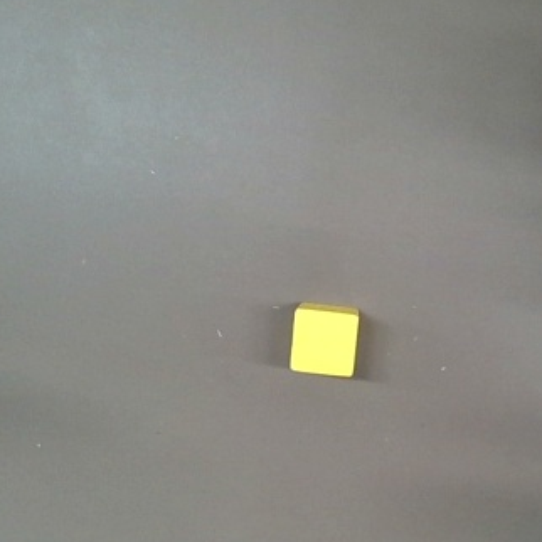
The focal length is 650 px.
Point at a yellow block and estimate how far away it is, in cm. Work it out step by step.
Pixel: (325, 329)
Opposite edges: (321, 374), (328, 306)
Apparent size = √((328 − 321)² + (374 − 306)²) = 68 px
Actual size ≈ 5.4 cm
Distance = focal length × actual size ÷ apparent size = 650 × 5.4 ÷ 68 = 51.6 cm
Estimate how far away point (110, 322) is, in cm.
55.9
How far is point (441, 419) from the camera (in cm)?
57.0
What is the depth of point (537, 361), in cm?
55.9
